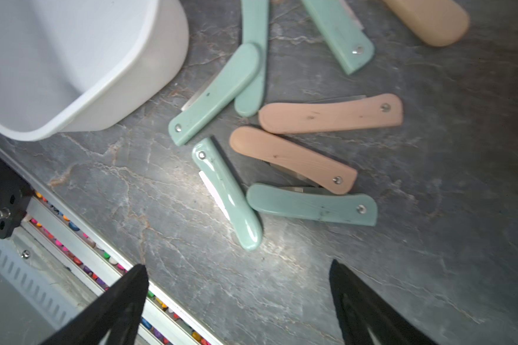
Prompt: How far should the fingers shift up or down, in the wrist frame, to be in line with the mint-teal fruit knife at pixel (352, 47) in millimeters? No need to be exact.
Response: Up: 94 mm.

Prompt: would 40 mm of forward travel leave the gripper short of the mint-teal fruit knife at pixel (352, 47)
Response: Yes.

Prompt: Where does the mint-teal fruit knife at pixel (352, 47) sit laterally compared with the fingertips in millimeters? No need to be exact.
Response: Right: 80 mm.

